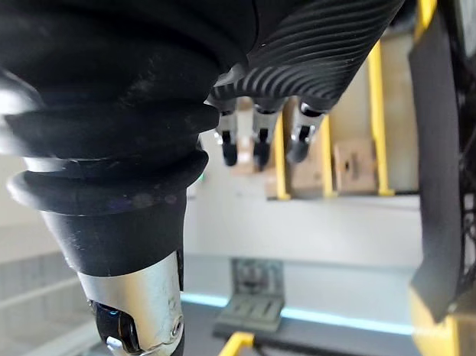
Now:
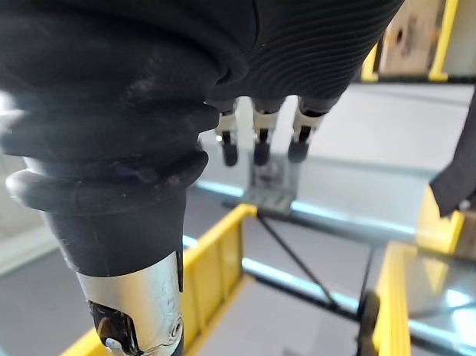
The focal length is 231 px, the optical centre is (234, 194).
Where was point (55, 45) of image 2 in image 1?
on the gripper
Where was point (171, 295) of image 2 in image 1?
on the gripper
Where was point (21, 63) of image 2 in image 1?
on the gripper
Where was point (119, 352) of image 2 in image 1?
on the gripper
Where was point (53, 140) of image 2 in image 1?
on the gripper
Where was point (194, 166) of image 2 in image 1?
on the gripper
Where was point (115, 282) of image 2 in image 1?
on the gripper
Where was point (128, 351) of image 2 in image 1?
on the gripper
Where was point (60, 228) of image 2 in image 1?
on the gripper
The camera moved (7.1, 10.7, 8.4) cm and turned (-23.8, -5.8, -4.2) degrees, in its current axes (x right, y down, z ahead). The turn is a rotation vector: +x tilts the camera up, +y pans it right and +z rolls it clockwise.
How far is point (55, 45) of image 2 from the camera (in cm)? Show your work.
Match in image 1: it moves with the camera, so can't triangulate
Depth ~ 4.1 cm
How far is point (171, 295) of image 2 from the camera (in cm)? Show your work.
Match in image 1: it moves with the camera, so can't triangulate
Depth ~ 8.4 cm
